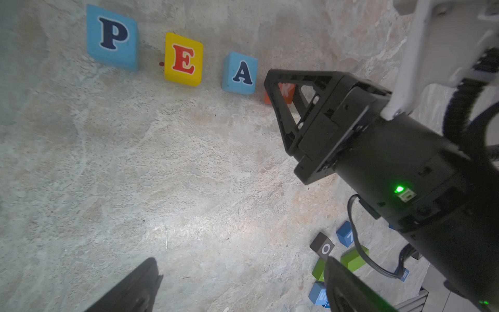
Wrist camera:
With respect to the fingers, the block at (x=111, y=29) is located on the left.
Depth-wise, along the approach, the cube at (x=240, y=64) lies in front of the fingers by 4.6 in.
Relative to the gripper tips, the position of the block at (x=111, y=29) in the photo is higher.
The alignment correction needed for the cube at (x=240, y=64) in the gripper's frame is 0.1 in left and 3.6 in up.
